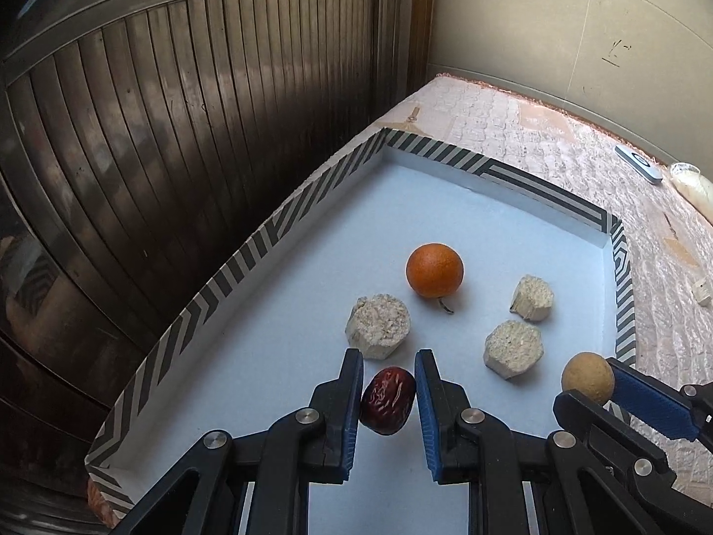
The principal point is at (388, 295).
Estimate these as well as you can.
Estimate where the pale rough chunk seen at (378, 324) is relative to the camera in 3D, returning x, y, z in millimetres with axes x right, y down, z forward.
-4, 18, 149
